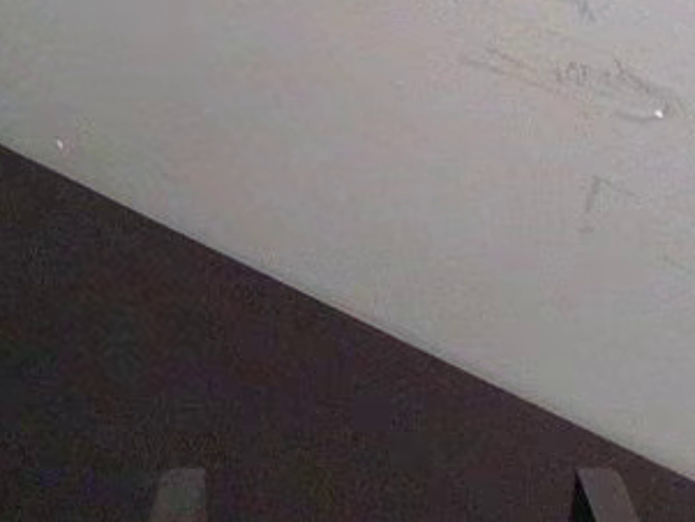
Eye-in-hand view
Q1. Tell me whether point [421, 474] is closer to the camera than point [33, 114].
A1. Yes

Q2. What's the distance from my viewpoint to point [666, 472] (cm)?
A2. 42.9

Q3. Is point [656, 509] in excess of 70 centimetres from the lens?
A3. No

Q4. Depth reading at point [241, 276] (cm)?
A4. 44.2

